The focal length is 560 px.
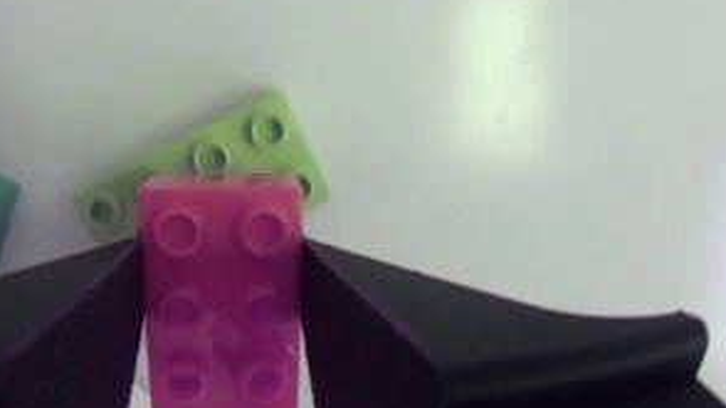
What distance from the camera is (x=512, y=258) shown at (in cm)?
18.2

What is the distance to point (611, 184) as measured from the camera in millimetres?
185

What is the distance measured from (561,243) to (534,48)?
0.07 meters

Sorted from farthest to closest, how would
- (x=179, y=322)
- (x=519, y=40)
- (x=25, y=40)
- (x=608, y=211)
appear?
(x=608, y=211) → (x=519, y=40) → (x=25, y=40) → (x=179, y=322)

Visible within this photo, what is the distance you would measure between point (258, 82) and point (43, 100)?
0.209 ft

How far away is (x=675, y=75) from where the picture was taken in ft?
0.60

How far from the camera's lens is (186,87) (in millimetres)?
149

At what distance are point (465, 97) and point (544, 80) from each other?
29 millimetres

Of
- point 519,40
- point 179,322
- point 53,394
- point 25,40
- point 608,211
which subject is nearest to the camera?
point 53,394

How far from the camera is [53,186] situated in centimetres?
14.8

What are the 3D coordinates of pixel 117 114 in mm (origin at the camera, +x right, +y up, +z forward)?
(-69, 24, 147)

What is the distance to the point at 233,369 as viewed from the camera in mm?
110

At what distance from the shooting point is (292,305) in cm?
11.0

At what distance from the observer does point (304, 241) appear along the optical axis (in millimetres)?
106

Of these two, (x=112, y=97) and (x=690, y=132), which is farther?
(x=690, y=132)

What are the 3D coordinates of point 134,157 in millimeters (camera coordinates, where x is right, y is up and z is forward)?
(-65, 12, 151)

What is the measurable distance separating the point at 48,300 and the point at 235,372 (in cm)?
5.5

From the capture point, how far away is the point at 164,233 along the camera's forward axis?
3.99 inches

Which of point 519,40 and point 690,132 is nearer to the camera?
point 519,40

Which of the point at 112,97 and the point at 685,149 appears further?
the point at 685,149

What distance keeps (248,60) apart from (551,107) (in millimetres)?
97

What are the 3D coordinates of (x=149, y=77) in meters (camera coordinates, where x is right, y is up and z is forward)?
(-0.059, 0.035, 0.147)

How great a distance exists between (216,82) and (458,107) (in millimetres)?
72
